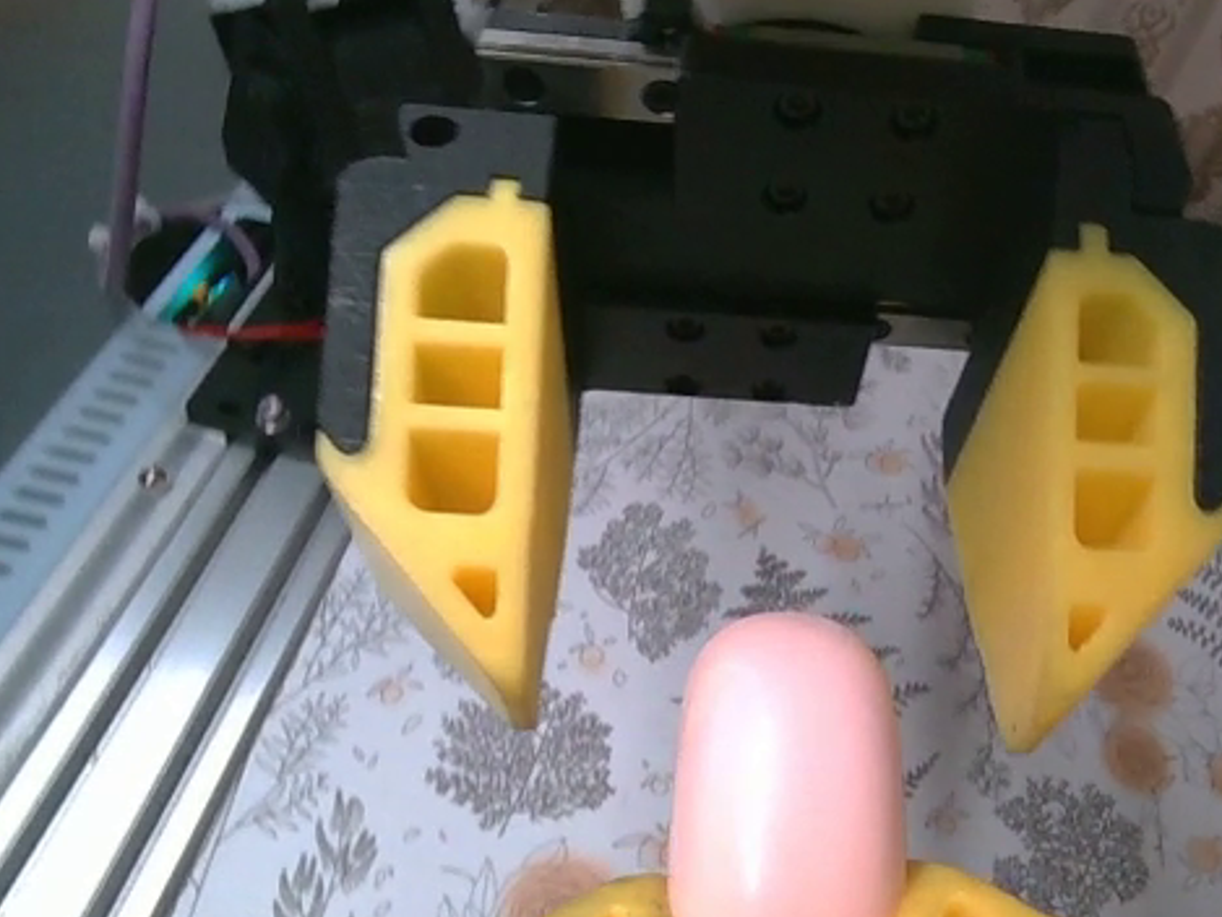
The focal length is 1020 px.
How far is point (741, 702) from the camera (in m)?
0.09
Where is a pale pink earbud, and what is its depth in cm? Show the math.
Location: (788, 837)
Endpoints: (670, 892), (900, 892)
Apparent span = 900 − 670 = 230 px
Physical span ≈ 1.8 cm
Depth = focal length × physical span ÷ apparent span = 1020 × 1.8 ÷ 230 = 8.0 cm
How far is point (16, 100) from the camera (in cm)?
51.1
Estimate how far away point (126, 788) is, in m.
0.32
